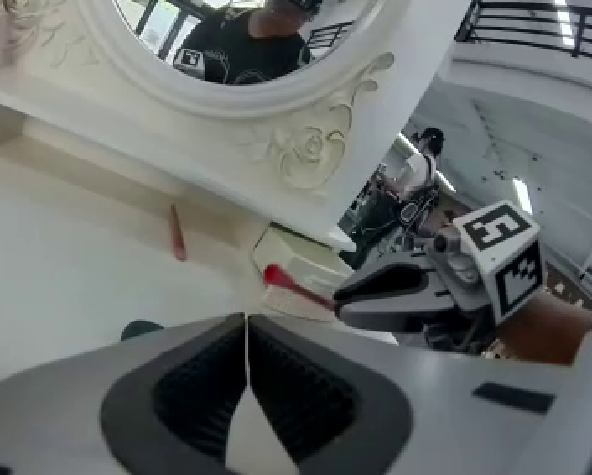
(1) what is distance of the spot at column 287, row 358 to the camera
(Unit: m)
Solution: roughly 0.087 meters
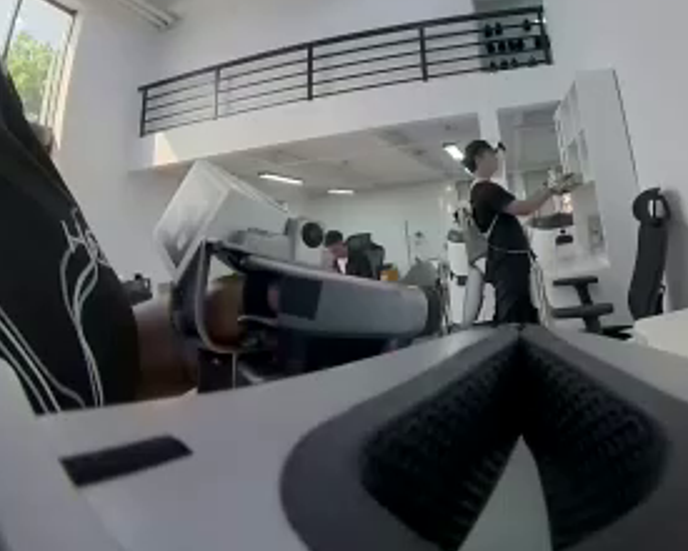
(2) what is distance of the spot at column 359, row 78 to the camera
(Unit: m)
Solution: roughly 4.013 meters
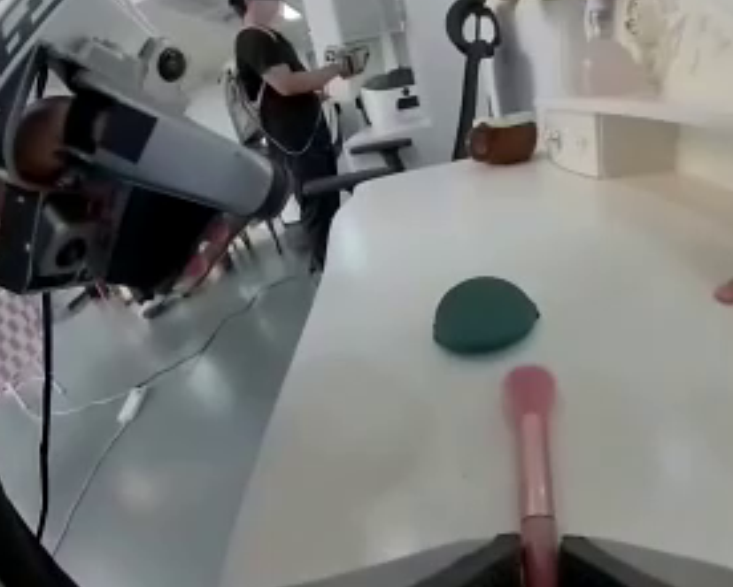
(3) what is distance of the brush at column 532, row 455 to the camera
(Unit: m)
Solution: roughly 0.119 meters
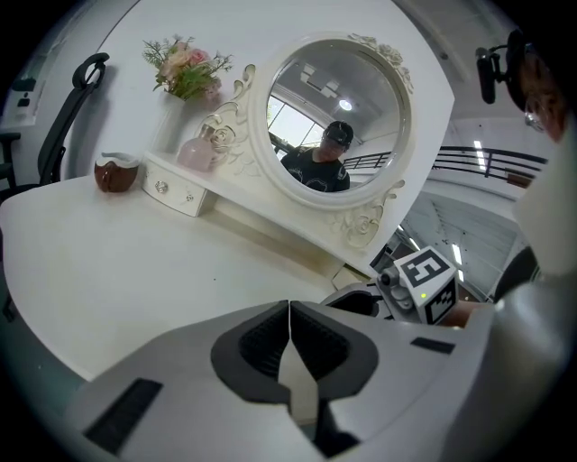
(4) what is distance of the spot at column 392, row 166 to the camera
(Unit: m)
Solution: roughly 0.369 meters
